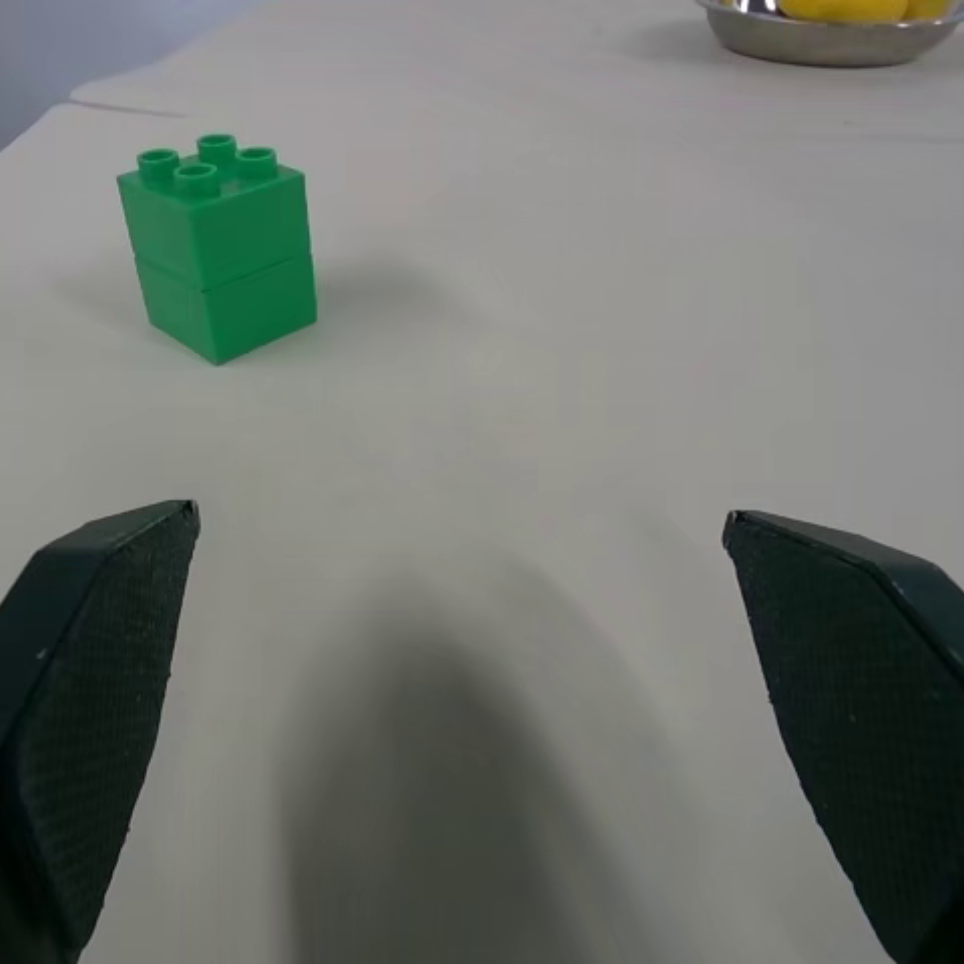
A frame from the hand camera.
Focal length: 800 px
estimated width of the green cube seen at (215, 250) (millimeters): 50
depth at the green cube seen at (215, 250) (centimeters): 19.9
